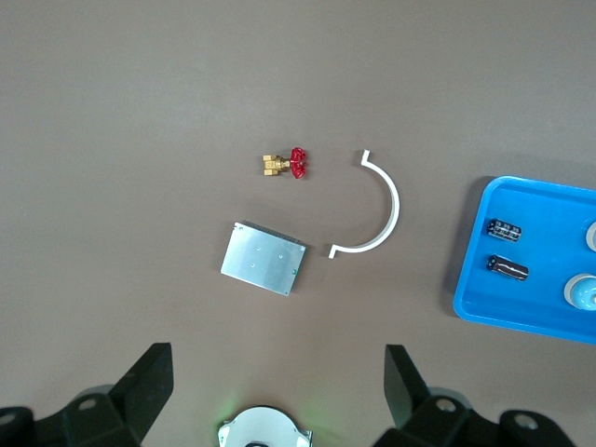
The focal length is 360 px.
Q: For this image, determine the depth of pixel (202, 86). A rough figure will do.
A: roughly 62 centimeters
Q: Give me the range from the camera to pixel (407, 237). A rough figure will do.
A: roughly 65 centimeters
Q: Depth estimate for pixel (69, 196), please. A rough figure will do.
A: roughly 68 centimeters
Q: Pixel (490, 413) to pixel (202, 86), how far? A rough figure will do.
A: roughly 83 centimeters
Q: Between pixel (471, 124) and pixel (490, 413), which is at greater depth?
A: pixel (490, 413)
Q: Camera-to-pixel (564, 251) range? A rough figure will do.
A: roughly 64 centimeters
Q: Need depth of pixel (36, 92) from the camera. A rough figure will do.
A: roughly 64 centimeters
